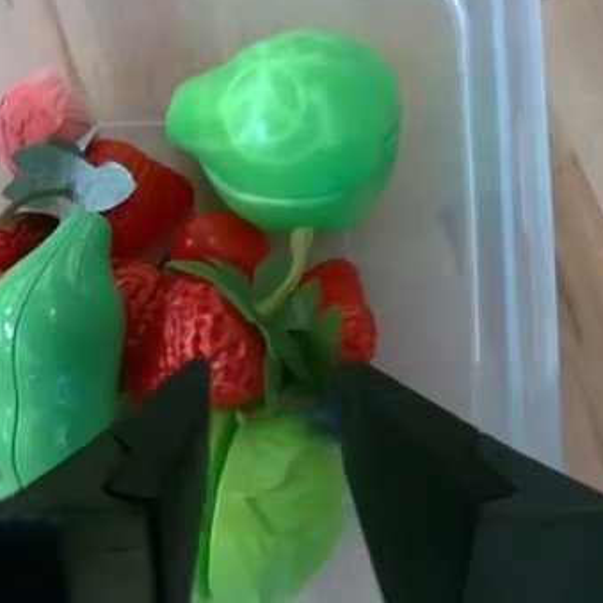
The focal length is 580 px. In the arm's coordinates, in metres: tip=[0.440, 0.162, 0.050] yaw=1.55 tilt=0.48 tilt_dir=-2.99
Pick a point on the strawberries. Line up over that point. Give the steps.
Strawberries: pixel (191, 326)
Going straight down, the gripper lands at: (285, 385)
Gap right in the image: about -0.020 m
Gap up in the image: about 0.013 m
Image right, in the arm's axes = (cos(yaw), sin(yaw)) = (cos(1.55), sin(1.55)) = (0.021, 1.000)
Image up, in the arm's axes = (-sin(yaw), cos(yaw)) = (-1.000, 0.021)
Move = gap right * image right + gap up * image up = -0.020 * (0.021, 1.000) + 0.013 * (-1.000, 0.021) = (-0.013, -0.020) m
Target = tip + move = (0.440, 0.162) + (-0.013, -0.020) = (0.427, 0.142) m
Length of the move = sqrt((-0.013)^2 + (-0.020)^2) = 0.024 m
Lined up before the move (within 0.02 m)? 0.024 >= 0.02, so no
